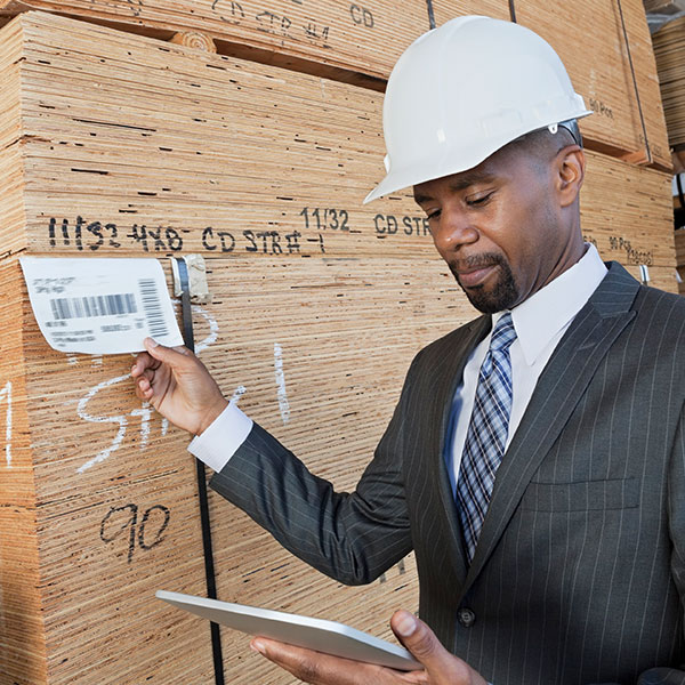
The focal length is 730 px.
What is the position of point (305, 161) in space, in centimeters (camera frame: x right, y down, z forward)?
(-7, -34, 136)

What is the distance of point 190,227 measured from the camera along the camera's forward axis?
1.19 metres

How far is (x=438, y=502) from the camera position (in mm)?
1123

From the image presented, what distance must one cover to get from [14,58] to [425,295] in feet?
3.00

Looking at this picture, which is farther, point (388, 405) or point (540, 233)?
point (388, 405)

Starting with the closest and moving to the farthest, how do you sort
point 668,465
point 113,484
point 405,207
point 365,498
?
point 668,465
point 113,484
point 365,498
point 405,207

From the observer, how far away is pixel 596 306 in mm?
1056

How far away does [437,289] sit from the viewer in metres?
1.64

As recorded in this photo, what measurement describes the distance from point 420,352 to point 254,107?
539mm

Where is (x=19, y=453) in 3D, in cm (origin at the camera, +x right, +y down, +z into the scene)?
(-45, 15, 101)

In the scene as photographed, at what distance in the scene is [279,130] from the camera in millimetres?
1316

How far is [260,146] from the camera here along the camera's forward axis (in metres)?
1.29

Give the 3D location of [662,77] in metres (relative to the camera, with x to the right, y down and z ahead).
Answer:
(1.20, -0.99, 2.73)

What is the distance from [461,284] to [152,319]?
18.5 inches

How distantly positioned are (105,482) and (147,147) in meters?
0.51

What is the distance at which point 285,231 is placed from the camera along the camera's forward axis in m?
1.32

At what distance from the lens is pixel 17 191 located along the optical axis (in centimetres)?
102

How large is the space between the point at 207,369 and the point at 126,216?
266 mm

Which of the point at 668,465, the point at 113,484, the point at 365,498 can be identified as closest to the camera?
the point at 668,465

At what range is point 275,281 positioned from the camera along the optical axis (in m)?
1.30

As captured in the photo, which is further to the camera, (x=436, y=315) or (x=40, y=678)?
(x=436, y=315)

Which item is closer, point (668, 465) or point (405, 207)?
point (668, 465)

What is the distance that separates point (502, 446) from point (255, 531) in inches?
18.4
